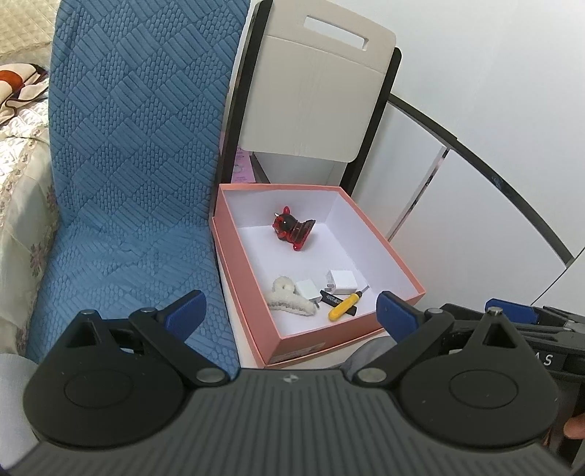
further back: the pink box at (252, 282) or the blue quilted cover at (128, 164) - the blue quilted cover
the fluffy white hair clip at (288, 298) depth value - 18.7 inches
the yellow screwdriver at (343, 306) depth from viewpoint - 19.6 inches
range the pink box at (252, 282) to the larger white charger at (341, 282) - 8.9 inches
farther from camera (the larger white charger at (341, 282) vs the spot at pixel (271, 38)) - the larger white charger at (341, 282)
